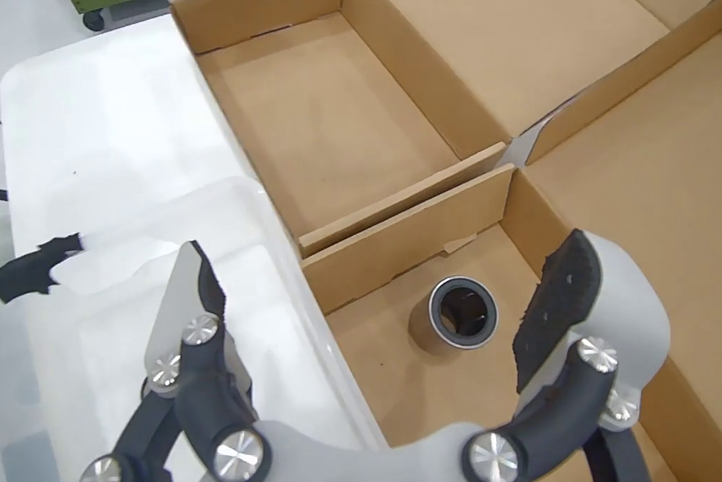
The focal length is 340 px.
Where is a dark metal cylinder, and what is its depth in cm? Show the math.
Position in the image: (435, 333)
Endpoints: (428, 294), (481, 346)
Size in pixels = √((481 − 428)² + (346 − 294)²) = 74 px
Real size ≈ 4.9 cm
Depth = focal length × real size ÷ size in pixels = 340 × 4.9 ÷ 74 = 22.5 cm
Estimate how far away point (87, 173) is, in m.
0.331
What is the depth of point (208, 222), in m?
0.256
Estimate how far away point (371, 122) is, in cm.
37.7
